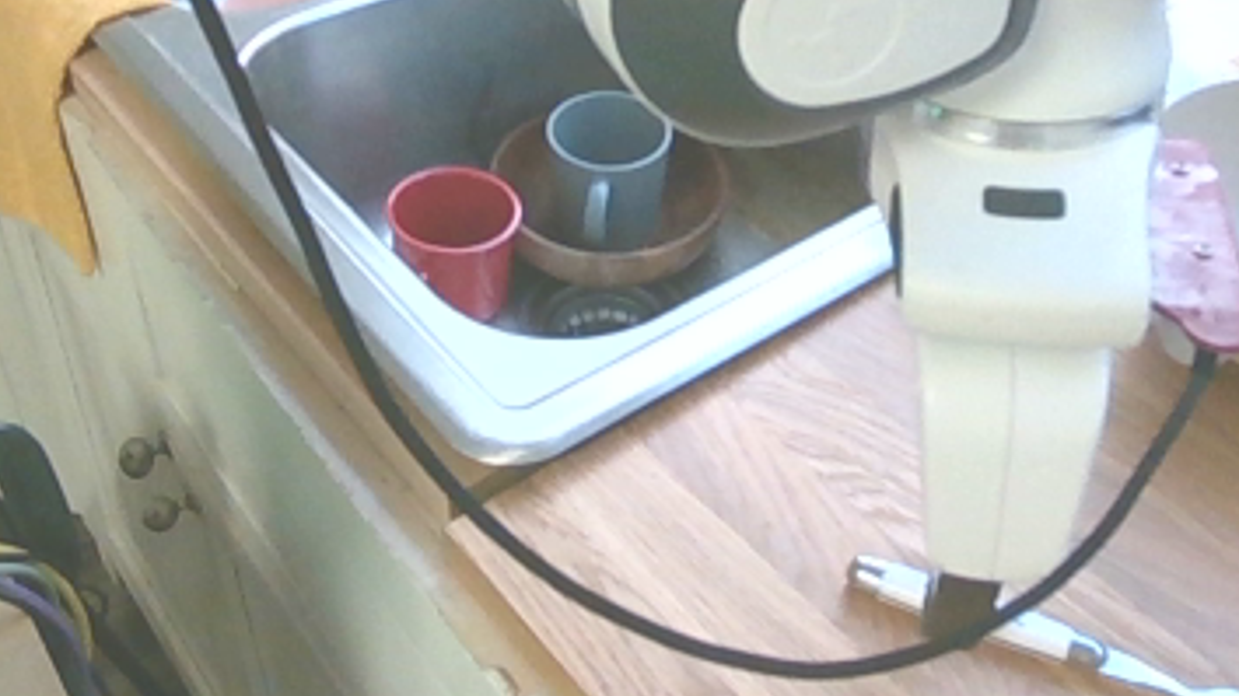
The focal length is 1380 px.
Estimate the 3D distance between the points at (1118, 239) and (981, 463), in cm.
7.0
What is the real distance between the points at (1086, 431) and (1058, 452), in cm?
0.9
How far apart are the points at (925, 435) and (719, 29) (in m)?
0.136
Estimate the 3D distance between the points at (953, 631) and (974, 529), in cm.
11.7
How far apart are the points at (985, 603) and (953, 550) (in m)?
0.091
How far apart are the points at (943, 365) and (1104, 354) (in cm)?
4.2
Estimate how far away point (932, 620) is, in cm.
47.8
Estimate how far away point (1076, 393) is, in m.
0.362
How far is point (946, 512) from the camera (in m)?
0.382
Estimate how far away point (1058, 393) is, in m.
0.363
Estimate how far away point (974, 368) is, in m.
0.368
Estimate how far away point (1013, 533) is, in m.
0.380
